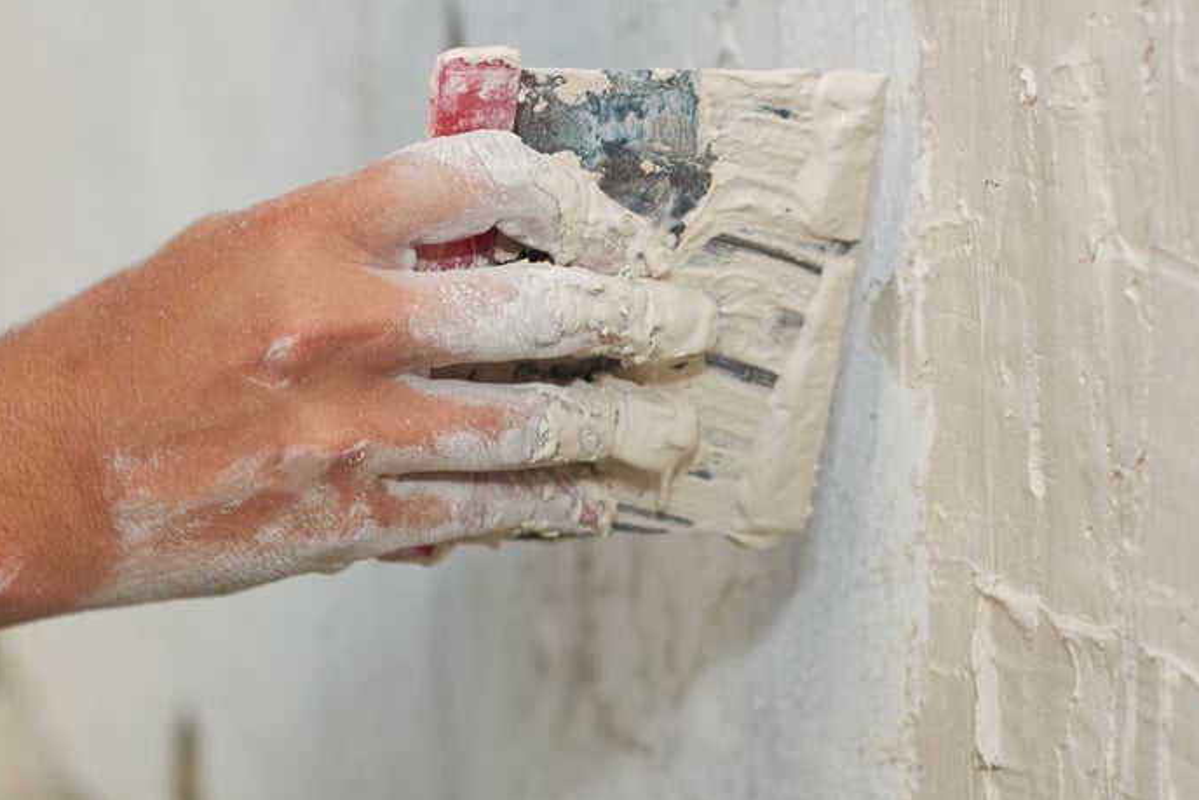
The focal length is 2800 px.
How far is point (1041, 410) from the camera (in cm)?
63.9
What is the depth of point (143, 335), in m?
0.674
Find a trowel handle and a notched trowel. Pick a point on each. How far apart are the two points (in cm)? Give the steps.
Trowel handle: pixel (462, 114), depth ~ 66.6 cm
Notched trowel: pixel (729, 244), depth ~ 67.9 cm
Gap in the image plane ~ 6.9 cm
Depth gap = 67.9 - 66.6 = 1.3 cm
Distance = sqrt(gap in the image plane**2 + depth gap**2) = sqrt(6.9**2 + 1.3**2) = 7.0 cm
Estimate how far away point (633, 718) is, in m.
0.880
